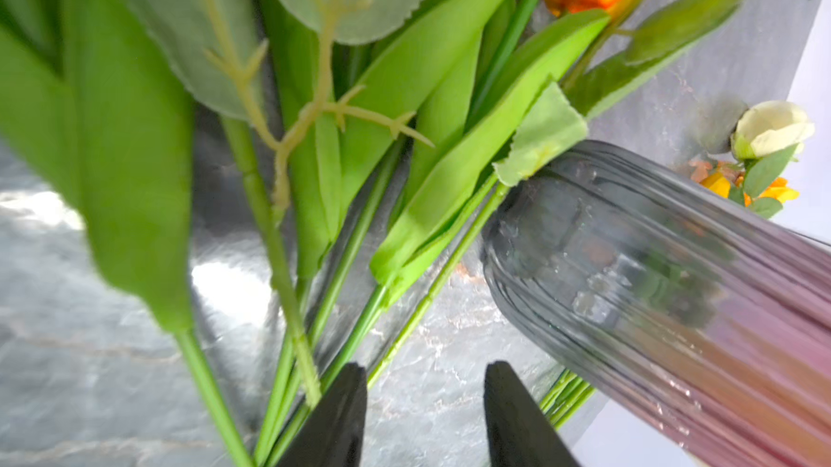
Input: A stop to keep the white rose at x=776, y=125 from being dragged toward the gripper should go on which side of the white rose at x=776, y=125, left or right, in the camera's view?
Output: left
Input: If the gripper pulled the white rose at x=776, y=125 sideways toward itself, which way would the white rose at x=776, y=125 slide, left or right, from the camera's view?
Output: left
